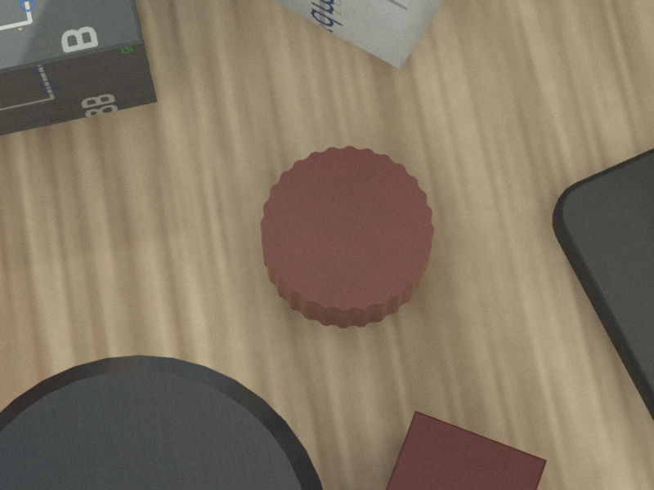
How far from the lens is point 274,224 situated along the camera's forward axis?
407mm

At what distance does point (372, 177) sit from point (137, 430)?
134 millimetres

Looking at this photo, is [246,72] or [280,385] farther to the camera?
[246,72]

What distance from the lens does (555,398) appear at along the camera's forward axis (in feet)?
1.35

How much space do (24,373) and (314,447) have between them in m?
0.08

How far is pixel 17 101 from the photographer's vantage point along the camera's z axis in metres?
0.41

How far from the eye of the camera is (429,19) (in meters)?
0.44

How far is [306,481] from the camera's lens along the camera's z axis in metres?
0.30

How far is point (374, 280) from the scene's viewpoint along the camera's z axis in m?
0.40

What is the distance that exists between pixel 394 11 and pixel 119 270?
10.0 cm

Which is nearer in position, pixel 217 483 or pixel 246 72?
pixel 217 483

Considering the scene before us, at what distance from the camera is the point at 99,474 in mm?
294

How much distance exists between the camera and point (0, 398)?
41.1cm

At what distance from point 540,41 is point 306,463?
0.19 m

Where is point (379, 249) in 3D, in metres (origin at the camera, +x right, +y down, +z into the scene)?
(0.014, 0.001, 0.405)

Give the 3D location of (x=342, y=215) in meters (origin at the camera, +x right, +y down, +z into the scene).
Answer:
(0.004, -0.008, 0.408)

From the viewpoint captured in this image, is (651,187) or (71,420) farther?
(651,187)
